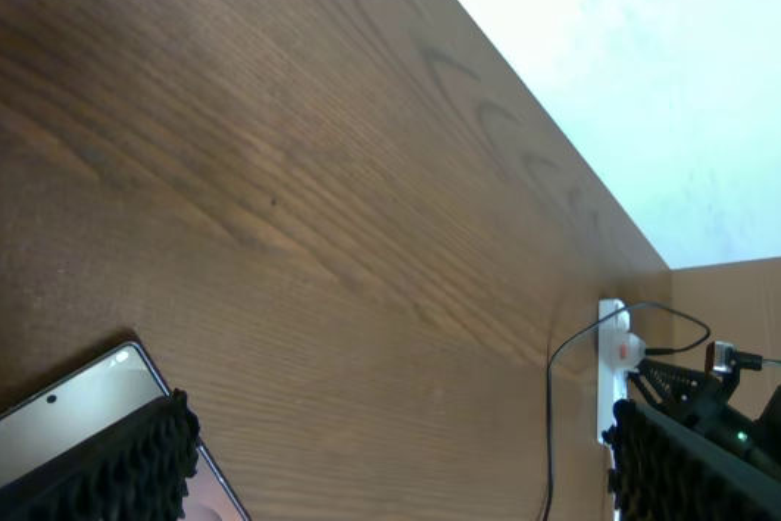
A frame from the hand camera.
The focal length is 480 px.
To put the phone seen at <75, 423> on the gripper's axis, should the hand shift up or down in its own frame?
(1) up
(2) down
2

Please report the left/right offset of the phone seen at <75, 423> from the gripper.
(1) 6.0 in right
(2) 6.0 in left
2

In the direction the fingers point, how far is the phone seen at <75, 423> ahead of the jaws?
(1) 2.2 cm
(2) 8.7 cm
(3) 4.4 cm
2

